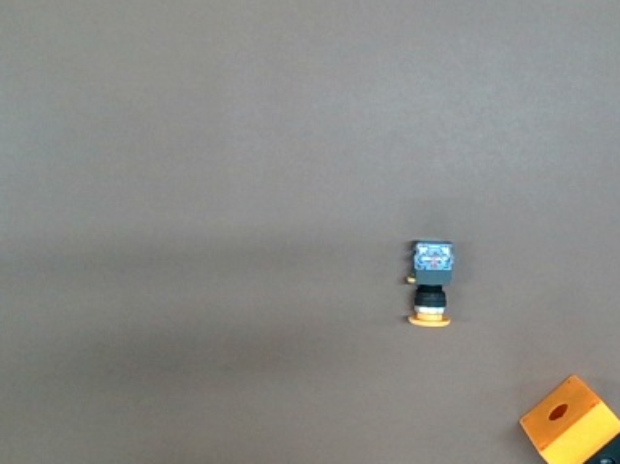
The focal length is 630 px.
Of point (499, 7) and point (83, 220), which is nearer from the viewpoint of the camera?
point (499, 7)

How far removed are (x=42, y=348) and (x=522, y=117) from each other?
49.9 cm

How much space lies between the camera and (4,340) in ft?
2.037

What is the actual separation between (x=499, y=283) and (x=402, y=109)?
0.187 meters

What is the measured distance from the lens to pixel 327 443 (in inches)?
23.92

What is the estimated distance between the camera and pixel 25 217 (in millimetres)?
608

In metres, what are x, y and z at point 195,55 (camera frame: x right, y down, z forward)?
(-0.101, -0.157, 0.580)

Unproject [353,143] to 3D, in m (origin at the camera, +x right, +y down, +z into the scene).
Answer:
(0.041, -0.081, 0.577)

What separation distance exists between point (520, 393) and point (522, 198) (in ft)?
0.627

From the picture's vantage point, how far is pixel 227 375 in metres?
0.608

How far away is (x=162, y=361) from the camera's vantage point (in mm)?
611

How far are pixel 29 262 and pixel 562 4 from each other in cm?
54.3

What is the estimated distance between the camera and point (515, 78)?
0.558 meters

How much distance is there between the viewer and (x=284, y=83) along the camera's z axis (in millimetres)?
576

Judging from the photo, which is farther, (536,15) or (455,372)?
(455,372)

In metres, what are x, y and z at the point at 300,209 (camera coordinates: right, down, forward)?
(-0.008, -0.020, 0.587)

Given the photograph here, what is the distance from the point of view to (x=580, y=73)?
552 mm

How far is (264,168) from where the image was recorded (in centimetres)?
58.5

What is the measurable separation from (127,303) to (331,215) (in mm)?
209

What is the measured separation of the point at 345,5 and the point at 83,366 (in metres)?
0.416
